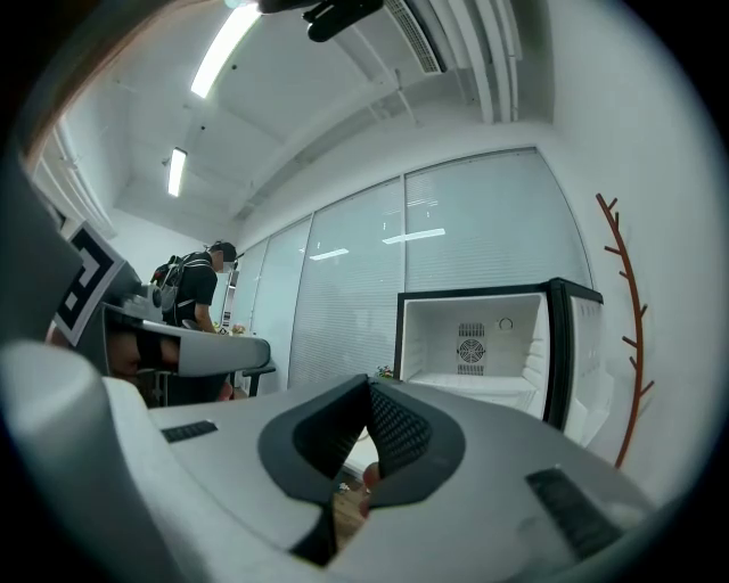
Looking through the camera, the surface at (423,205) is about 111.6cm away.
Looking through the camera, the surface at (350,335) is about 119.5cm away.
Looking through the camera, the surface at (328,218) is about 168.7cm away.
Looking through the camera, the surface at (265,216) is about 281.3cm away.
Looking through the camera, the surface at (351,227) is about 145.8cm away.
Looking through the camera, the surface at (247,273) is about 270.4cm away.
